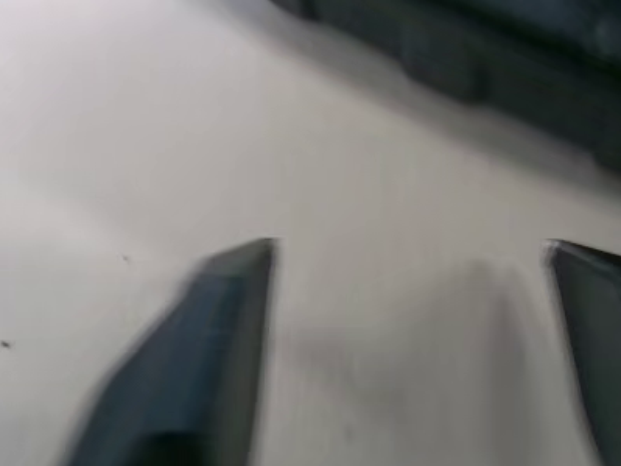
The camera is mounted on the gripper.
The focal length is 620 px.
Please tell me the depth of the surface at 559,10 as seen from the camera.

4.3 inches

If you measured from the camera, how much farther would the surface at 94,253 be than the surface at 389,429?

0.8 inches

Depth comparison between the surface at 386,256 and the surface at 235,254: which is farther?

the surface at 386,256

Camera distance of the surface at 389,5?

5.1 inches

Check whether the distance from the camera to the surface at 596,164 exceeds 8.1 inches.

no

